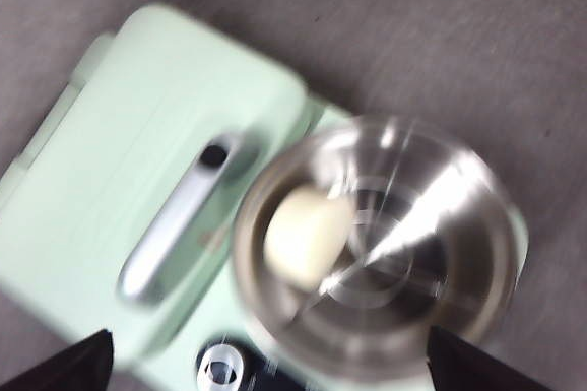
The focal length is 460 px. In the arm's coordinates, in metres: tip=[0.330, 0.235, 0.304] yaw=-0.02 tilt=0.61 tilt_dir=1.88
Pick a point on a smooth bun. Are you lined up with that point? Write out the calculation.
Smooth bun: pixel (308, 236)
Spot straight below the gripper: (324, 335)
Offset right in the image ≈ -0.007 m
Offset up in the image ≈ 0.055 m
Image right, in the arm's axes = (cos(yaw), sin(yaw)) = (cos(-0.02), sin(-0.02)) = (1.000, -0.020)
Image up, in the arm's axes = (-sin(yaw), cos(yaw)) = (0.020, 1.000)
Move = offset right × image right + offset up × image up = -0.007 × (1.000, -0.020) + 0.055 × (0.020, 1.000) = (-0.006, 0.055) m
Target = tip + move = (0.330, 0.235) + (-0.006, 0.055) = (0.324, 0.290) m
Distance to move = √((-0.006)² + 0.055²) = 0.055 m
Lined up (within 0.02 m)? 0.055 ≥ 0.02, so no
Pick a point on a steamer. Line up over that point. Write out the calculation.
Steamer: pixel (465, 297)
Spot straight below the gripper: (324, 335)
Offset right in the image ≈ 0.079 m
Offset up in the image ≈ 0.024 m
Image right, in the arm's axes = (cos(yaw), sin(yaw)) = (cos(-0.02), sin(-0.02)) = (1.000, -0.020)
Image up, in the arm's axes = (-sin(yaw), cos(yaw)) = (0.020, 1.000)
Move = offset right × image right + offset up × image up = 0.079 × (1.000, -0.020) + 0.024 × (0.020, 1.000) = (0.079, 0.022) m
Target = tip + move = (0.330, 0.235) + (0.079, 0.022) = (0.409, 0.257) m
Distance to move = √(0.079² + 0.022²) = 0.082 m
Lined up to begin with (within 0.02 m)? 0.082 ≥ 0.02, so no
